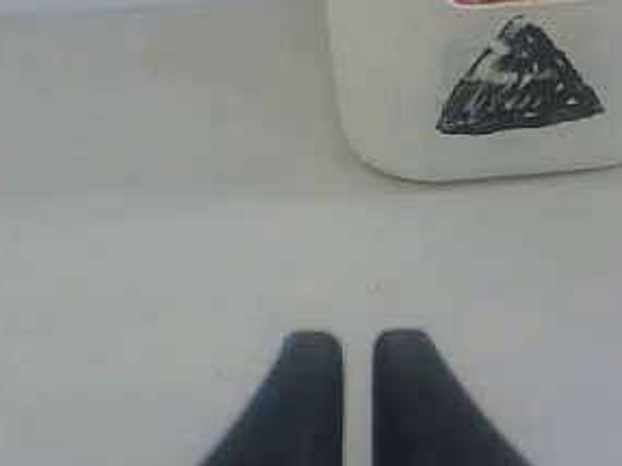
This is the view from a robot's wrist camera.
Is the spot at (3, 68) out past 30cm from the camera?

Yes

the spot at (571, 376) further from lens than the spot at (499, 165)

No

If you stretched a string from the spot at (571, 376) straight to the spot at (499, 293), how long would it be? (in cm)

5.1cm

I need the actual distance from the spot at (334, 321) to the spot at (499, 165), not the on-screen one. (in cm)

11.5cm

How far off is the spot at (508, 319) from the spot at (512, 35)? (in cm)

11.4cm

